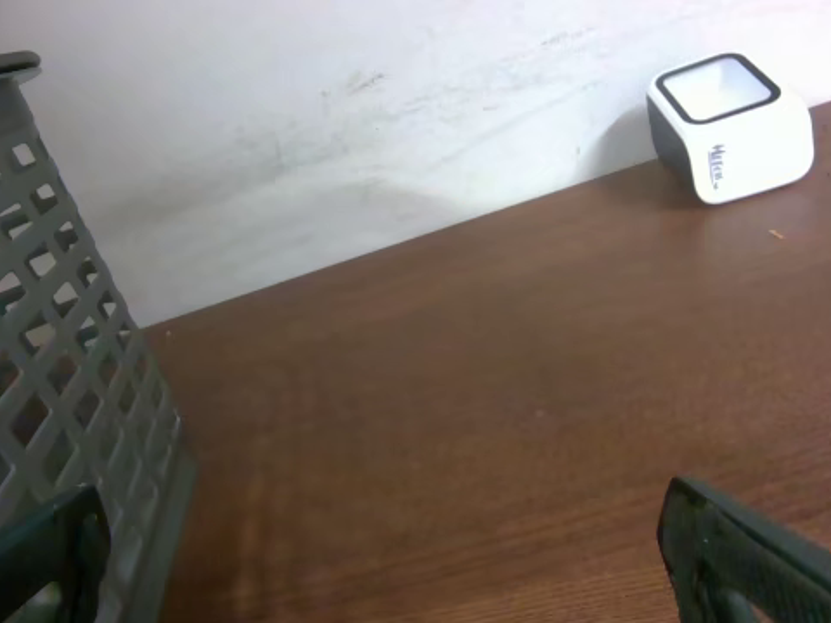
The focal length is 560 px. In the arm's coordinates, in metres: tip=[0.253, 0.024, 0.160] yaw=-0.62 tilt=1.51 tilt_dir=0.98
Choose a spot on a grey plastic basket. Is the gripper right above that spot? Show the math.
Grey plastic basket: at (2, 405)
Going straight down, the gripper lands: below the image
Error right in the image ≈ -0.180 m
Error up in the image ≈ 0.118 m
Image right, in the arm's axes = (cos(yaw), sin(yaw)) = (cos(-0.62), sin(-0.62)) = (0.814, -0.581)
Image up, in the arm's axes = (-sin(yaw), cos(yaw)) = (0.581, 0.814)
Move = error right · image right + error up · image up = -0.180 · (0.814, -0.581) + 0.118 · (0.581, 0.814) = (-0.078, 0.201) m
New position = tip + move = (0.253, 0.024) + (-0.078, 0.201) = (0.175, 0.225) m
Length of the move = √((-0.078)² + 0.201²) = 0.216 m
Lined up (within 0.02 m)? 0.216 ≥ 0.02, so no
